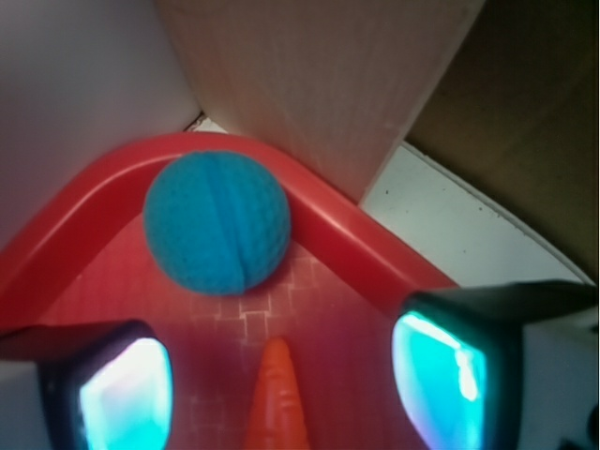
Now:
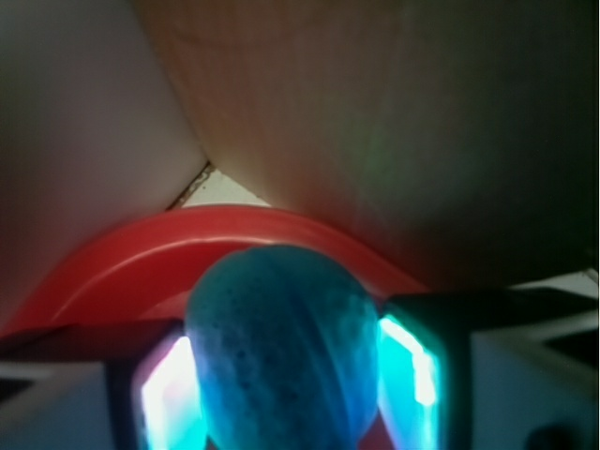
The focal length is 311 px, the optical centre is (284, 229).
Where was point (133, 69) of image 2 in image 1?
[153, 36]
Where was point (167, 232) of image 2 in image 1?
[168, 146]
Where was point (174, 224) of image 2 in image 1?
[173, 142]
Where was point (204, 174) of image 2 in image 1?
[198, 121]
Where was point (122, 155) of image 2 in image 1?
[141, 94]
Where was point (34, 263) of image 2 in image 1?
[77, 161]
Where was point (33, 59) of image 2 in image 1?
[95, 23]
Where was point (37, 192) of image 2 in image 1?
[86, 109]
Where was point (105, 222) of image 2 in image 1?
[126, 142]
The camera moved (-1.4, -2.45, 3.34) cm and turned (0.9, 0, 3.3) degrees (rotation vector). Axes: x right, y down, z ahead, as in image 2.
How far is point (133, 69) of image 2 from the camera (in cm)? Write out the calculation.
In image 1: (153, 36)
Lens distortion: too large to triangulate
Depth by eye ~ 6.0 cm
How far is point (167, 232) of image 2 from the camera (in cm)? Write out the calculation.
In image 1: (168, 146)
Lens distortion: small
With the camera's turn undone = (168, 146) rotated by (-0.9, 0, -3.3) degrees = (164, 158)
Parallax in y = 158 - 232 = -74 px
Pixels from centre = 158 - 229 = -71 px
Depth = (focal length * move down - pixels from centre * move ahead) / parallax = (311 * (-2.45) - (-71) * 3.34) / (-74) = (-761.95 - (-237.14)) / (-74) = -524.81 / (-74) = 7.1 cm
